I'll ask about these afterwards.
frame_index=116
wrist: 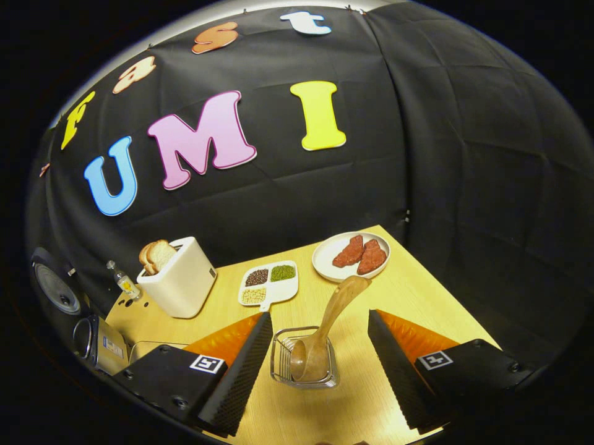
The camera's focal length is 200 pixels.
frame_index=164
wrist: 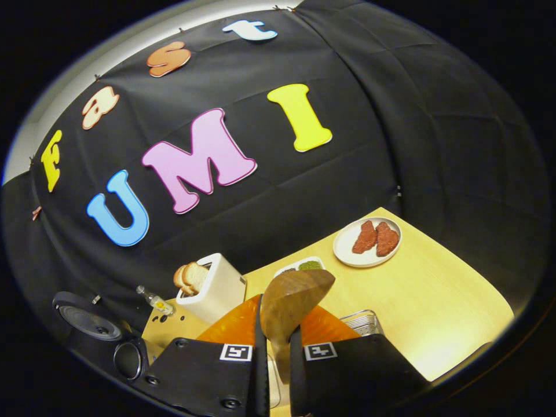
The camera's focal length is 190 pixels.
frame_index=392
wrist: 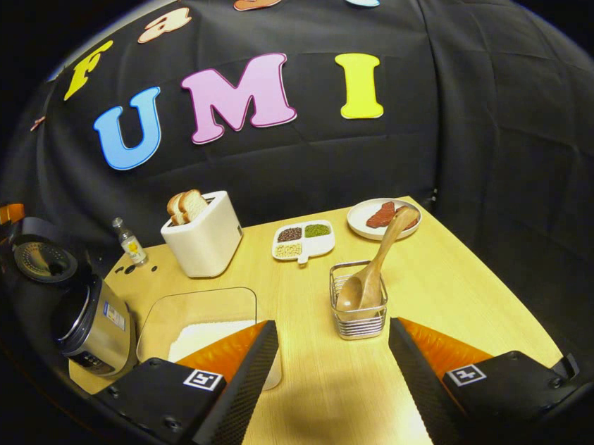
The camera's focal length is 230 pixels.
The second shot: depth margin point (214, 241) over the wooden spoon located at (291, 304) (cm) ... 59.4
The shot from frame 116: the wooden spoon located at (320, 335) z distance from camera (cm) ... 19.4
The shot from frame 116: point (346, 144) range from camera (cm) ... 64.8
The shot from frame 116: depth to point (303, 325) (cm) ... 32.7
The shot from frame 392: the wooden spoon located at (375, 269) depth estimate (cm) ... 28.4
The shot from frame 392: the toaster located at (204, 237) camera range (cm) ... 46.9
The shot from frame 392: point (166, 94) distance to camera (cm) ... 54.6
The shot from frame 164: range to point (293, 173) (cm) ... 66.4
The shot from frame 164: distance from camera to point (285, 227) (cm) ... 71.6
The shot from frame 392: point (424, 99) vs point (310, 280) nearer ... point (310, 280)
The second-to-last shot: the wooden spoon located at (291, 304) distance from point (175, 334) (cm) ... 70.5
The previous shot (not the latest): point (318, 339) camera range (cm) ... 7.1
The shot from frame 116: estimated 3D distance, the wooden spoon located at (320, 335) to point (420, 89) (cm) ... 91.3
